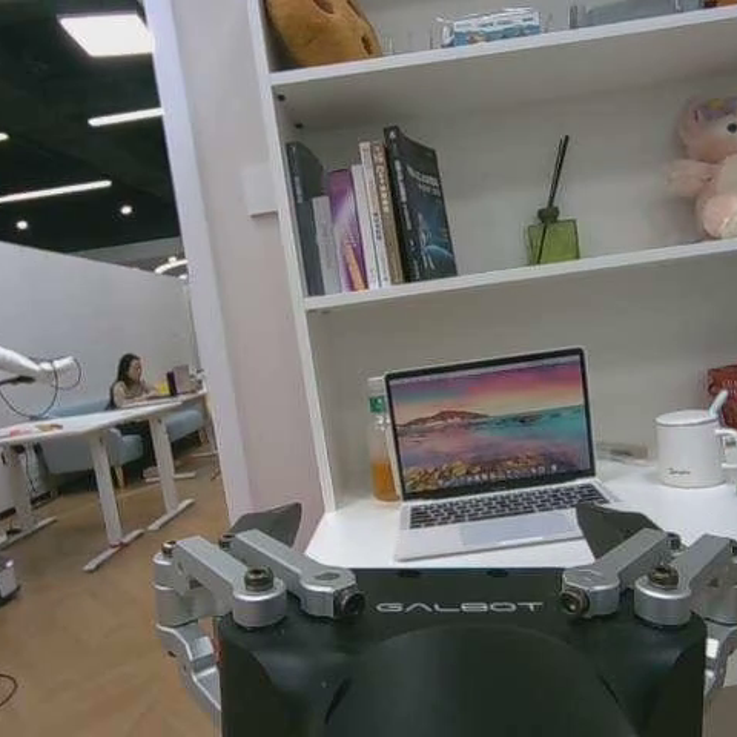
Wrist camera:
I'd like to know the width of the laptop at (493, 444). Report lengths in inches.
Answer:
It measures about 11.7 inches.
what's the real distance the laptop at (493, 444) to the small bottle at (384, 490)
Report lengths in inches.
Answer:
8.0 inches
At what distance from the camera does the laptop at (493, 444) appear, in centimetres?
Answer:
Its depth is about 91.5 centimetres.
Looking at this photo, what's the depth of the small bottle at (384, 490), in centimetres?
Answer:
About 99.1 centimetres.
